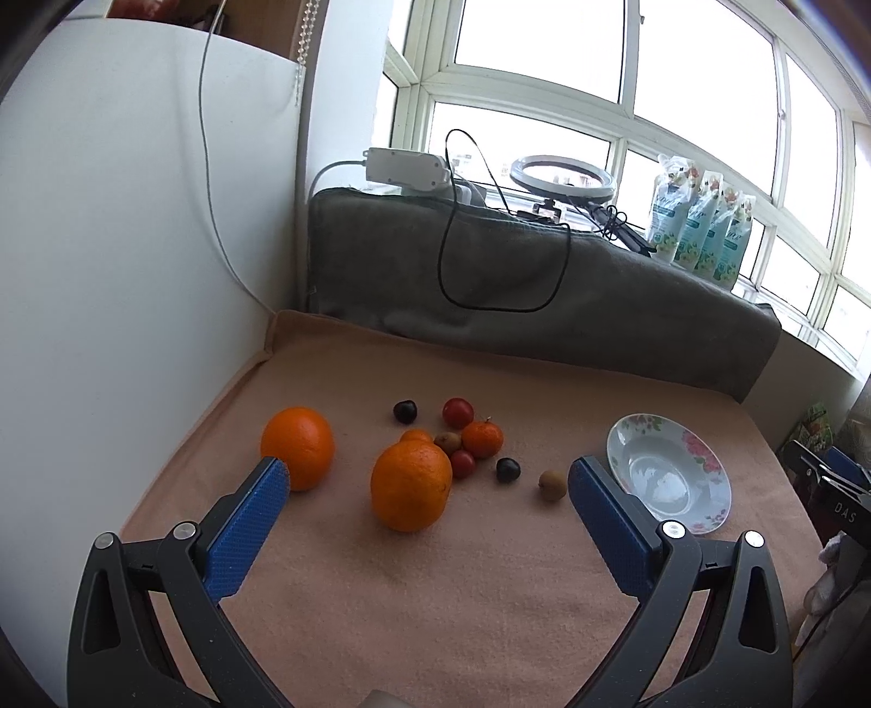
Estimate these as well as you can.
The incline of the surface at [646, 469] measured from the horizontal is 5 degrees.
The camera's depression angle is 32 degrees.
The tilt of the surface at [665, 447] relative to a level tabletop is 27 degrees.
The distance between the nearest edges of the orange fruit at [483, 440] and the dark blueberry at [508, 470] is 1.1 centimetres.
